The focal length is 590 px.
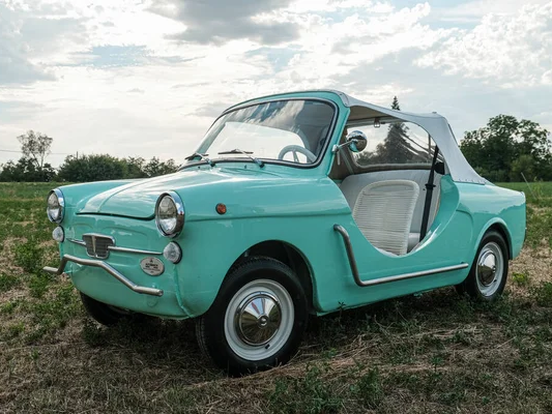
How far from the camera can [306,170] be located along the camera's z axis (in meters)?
4.30

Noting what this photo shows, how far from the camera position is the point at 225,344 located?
11.9ft

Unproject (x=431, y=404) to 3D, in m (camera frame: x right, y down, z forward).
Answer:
(0.88, 1.11, 3.34)

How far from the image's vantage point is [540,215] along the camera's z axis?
14.8 m

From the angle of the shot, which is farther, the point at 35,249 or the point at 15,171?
the point at 15,171

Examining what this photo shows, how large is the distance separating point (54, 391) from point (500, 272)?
177 inches

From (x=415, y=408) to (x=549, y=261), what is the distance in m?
5.78

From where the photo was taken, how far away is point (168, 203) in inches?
134

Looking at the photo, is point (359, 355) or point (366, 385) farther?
point (359, 355)

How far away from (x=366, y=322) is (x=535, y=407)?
1.64 meters

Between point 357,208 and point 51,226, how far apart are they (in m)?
9.67

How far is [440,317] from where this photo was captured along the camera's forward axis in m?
5.30

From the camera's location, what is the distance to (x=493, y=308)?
5.46 metres

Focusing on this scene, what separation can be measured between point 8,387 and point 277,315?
1730 millimetres

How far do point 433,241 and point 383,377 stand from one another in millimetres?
1722

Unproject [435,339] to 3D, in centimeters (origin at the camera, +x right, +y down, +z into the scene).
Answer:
(121, 101, 447)

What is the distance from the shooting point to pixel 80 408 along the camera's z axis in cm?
326

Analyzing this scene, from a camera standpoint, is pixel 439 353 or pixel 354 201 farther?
pixel 354 201

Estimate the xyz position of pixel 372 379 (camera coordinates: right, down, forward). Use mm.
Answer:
(559, 1002, 3425)

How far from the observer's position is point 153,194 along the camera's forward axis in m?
3.78

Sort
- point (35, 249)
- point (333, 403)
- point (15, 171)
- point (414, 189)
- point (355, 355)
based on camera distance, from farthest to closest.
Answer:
point (15, 171) > point (35, 249) > point (414, 189) > point (355, 355) > point (333, 403)

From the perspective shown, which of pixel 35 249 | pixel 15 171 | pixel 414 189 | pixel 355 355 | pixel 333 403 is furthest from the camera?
pixel 15 171

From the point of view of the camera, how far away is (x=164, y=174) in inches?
203
